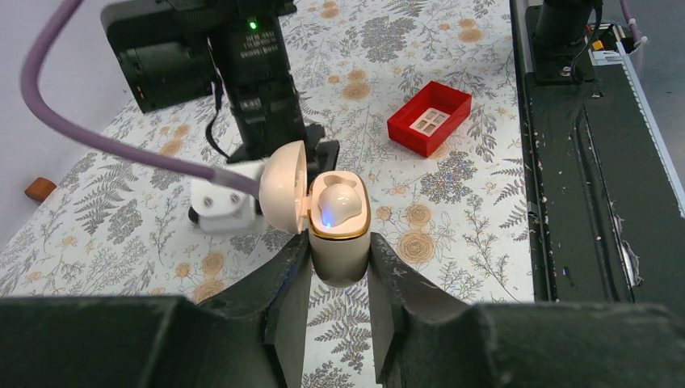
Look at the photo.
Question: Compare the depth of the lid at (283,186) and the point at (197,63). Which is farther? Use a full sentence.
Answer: Of the lid at (283,186) and the point at (197,63), the one with the larger depth is the point at (197,63).

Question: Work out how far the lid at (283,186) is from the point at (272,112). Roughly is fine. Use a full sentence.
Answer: The estimated distance from the point at (272,112) to the lid at (283,186) is 18 centimeters.

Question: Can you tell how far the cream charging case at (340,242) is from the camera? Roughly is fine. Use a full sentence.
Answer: From the lens, the cream charging case at (340,242) is about 12 centimeters away.

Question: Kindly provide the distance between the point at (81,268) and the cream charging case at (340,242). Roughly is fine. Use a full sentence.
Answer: As the crow flies, the point at (81,268) to the cream charging case at (340,242) is 49 centimeters.

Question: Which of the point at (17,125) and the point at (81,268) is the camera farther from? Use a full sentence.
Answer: Between the point at (17,125) and the point at (81,268), the more distant from the lens is the point at (17,125).

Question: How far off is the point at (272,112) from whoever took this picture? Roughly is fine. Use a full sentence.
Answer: The distance from the camera to the point at (272,112) is 27 centimeters.

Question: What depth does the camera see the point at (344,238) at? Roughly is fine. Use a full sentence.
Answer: The estimated depth of the point at (344,238) from the camera is 11 centimeters.

